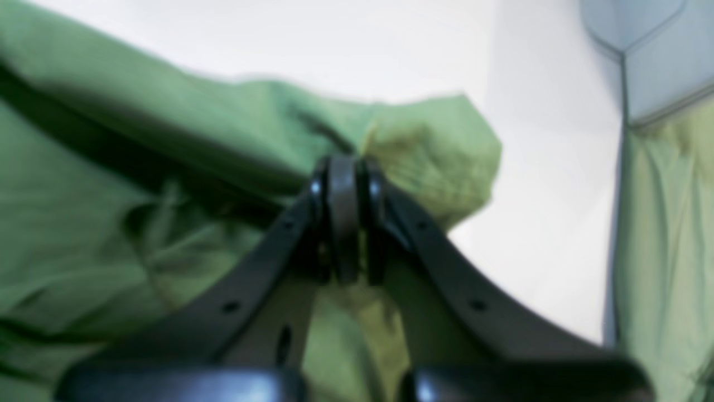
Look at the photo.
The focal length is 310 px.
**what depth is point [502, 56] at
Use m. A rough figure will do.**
~0.31 m.

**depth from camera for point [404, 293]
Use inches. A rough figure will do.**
~3 in.

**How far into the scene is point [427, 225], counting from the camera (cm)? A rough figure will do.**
~8 cm.

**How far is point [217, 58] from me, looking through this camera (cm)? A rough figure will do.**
~21 cm.

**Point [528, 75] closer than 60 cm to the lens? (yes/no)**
Yes.

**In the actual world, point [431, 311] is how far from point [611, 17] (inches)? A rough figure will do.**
~21 in.

